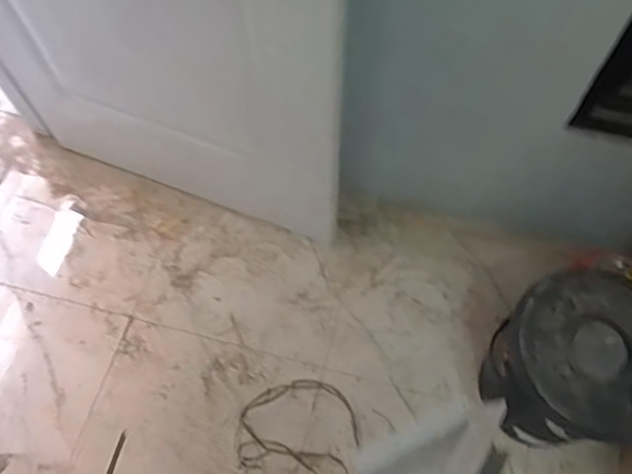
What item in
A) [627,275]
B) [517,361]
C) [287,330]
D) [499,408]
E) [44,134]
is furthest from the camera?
[44,134]

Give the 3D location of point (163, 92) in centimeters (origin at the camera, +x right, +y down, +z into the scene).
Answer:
(-37.4, -35.4, 143.8)

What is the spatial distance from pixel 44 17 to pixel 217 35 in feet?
1.25

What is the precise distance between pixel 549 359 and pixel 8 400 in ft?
3.82

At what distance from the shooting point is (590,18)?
1.42 metres

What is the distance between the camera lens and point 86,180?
61.14 inches

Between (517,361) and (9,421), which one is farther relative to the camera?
(9,421)

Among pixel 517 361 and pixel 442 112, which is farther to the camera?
pixel 442 112

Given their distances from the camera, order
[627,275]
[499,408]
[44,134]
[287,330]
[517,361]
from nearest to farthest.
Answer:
[499,408]
[517,361]
[627,275]
[287,330]
[44,134]

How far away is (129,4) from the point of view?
1317 mm

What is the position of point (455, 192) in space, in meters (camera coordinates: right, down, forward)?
(0.378, -0.120, 1.561)

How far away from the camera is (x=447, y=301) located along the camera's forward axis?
1410 millimetres

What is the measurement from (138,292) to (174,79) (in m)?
0.53

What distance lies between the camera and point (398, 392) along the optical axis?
51.75 inches

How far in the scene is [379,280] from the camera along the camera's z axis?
143.8 centimetres

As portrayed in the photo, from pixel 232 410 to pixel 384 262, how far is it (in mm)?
507

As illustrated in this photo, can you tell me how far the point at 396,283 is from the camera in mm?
1434

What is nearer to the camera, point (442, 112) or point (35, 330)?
point (35, 330)

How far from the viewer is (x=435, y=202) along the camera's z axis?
61.38 inches

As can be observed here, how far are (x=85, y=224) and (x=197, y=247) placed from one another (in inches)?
11.72

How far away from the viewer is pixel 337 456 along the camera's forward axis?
1.27 m

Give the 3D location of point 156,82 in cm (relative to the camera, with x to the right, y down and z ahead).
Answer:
(-38.7, -37.4, 141.8)

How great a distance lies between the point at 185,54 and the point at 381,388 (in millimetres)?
907
